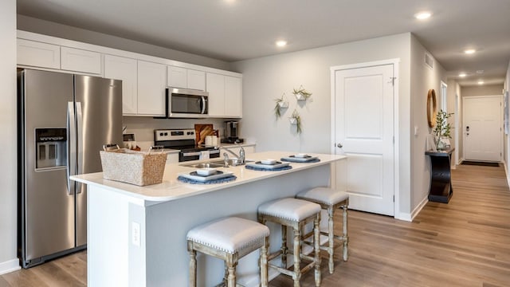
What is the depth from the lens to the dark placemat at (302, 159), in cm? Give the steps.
Edge pixels: (280, 158), (320, 160)
True span across the line of sight ~ 35.5 cm
Span in pixels = sqrt((320 - 280)**2 + (160 - 158)**2) = 40 px
Focal length ~ 320 px
Distance from the camera = focal length * true span / span in pixels = 320 * 35.5 / 40 = 284.0 cm
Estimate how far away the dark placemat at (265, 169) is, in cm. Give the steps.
Edge pixels: (245, 168), (292, 168)
True span across the line of sight ~ 34.6 cm
Span in pixels = 292 - 245 = 47 px
Distance from the camera = focal length * true span / span in pixels = 320 * 34.6 / 47 = 235.6 cm
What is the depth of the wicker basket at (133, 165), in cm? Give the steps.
Edge pixels: (101, 163), (165, 168)
True span across the line of sight ~ 35.6 cm
Span in pixels = sqrt((165 - 101)**2 + (168 - 163)**2) = 64 px
Distance from the camera = focal length * true span / span in pixels = 320 * 35.6 / 64 = 178.0 cm
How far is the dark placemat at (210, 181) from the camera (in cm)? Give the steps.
Edge pixels: (177, 180), (235, 179)
True span across the line of sight ~ 34.2 cm
Span in pixels = sqrt((235 - 177)**2 + (180 - 179)**2) = 58 px
Distance from the camera = focal length * true span / span in pixels = 320 * 34.2 / 58 = 188.7 cm
